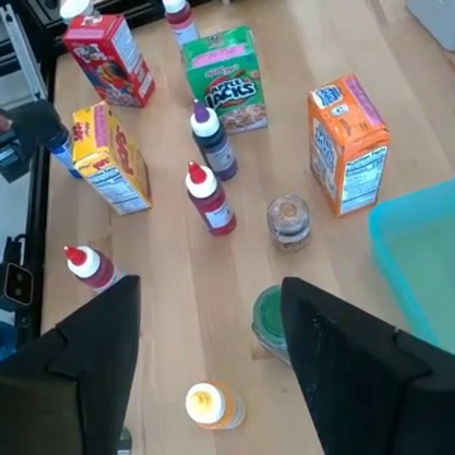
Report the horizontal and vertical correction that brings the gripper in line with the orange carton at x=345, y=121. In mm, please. 126 mm right, 17 mm up
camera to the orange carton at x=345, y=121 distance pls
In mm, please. 330 mm
